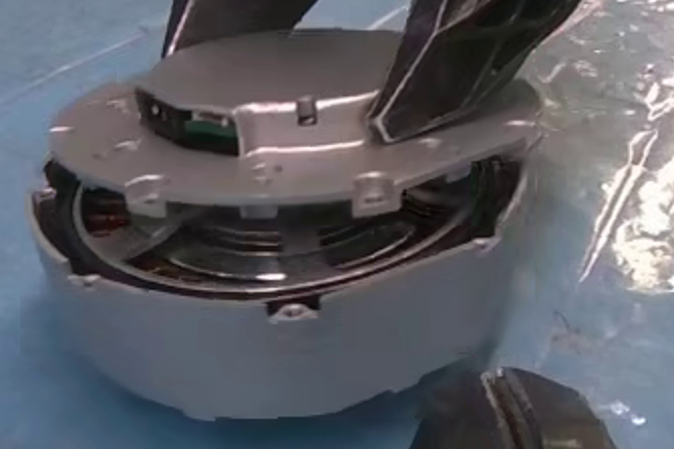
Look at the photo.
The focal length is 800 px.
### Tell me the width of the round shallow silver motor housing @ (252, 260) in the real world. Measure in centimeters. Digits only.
8.2

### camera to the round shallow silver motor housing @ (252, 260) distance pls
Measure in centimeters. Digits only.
12.5

